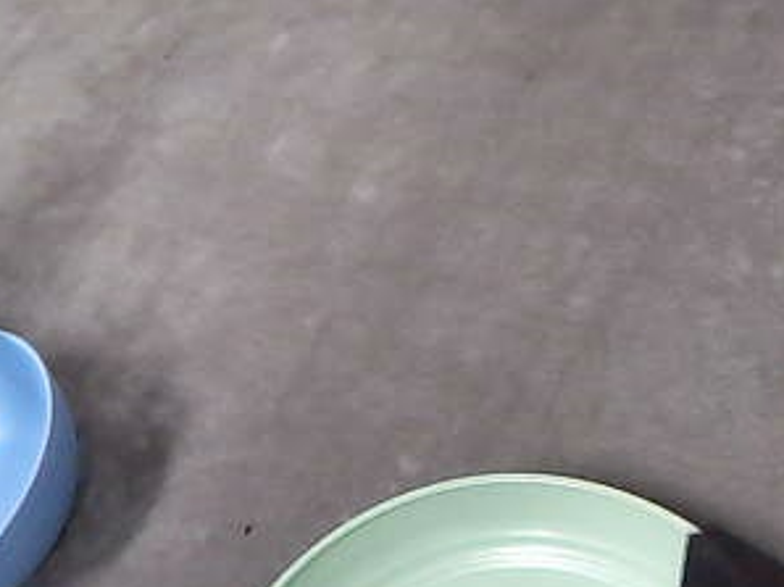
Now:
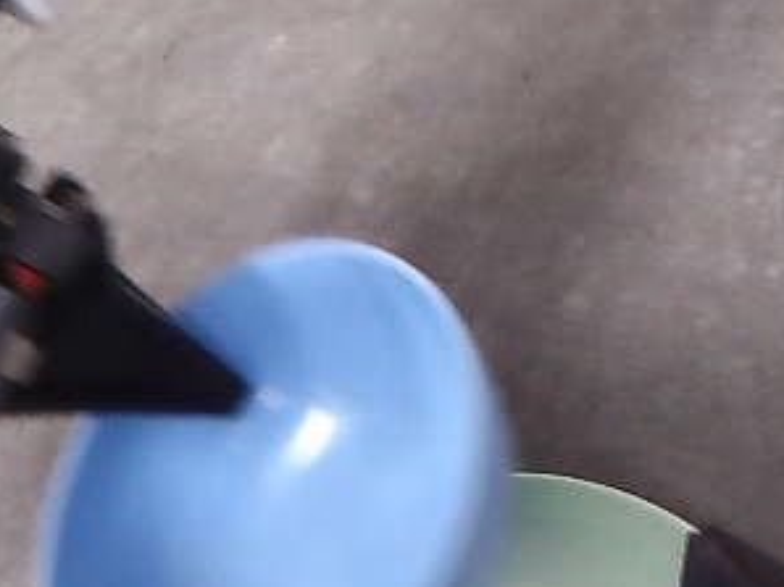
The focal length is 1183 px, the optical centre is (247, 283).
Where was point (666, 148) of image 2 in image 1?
[670, 149]
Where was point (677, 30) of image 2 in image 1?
[680, 30]
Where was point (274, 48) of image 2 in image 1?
[277, 48]
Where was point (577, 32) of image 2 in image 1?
[580, 33]
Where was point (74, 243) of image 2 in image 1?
moved
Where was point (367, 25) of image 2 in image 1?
[369, 24]
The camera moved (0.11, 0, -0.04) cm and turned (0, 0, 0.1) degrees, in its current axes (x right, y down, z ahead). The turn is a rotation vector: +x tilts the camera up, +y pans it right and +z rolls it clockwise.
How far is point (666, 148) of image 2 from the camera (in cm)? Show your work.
In image 1: (670, 149)
Lens distortion: small
Corrected for the turn = (670, 149) rotated by (0, 0, -0.1) degrees = (670, 148)
Disparity in x = 670 − 666 = 4 px, too small to triangulate
Estimated depth ≈ 47.3 cm
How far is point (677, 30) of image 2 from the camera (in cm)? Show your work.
In image 1: (680, 30)
Lens distortion: small
Corrected for the turn = (680, 30) rotated by (0, 0, -0.1) degrees = (680, 29)
Disparity in x = 680 − 677 = 3 px, too small to triangulate
Estimated depth ≈ 50.9 cm
